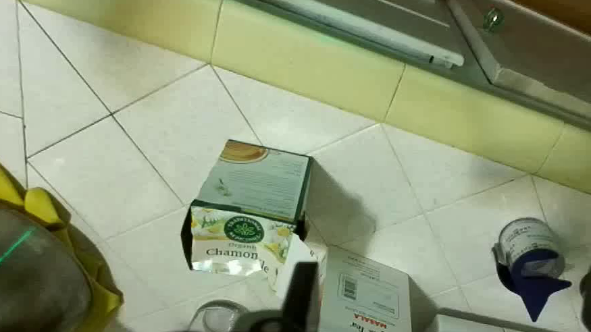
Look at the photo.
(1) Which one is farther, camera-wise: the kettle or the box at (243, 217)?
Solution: The kettle.
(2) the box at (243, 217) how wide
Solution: 8.1 cm.
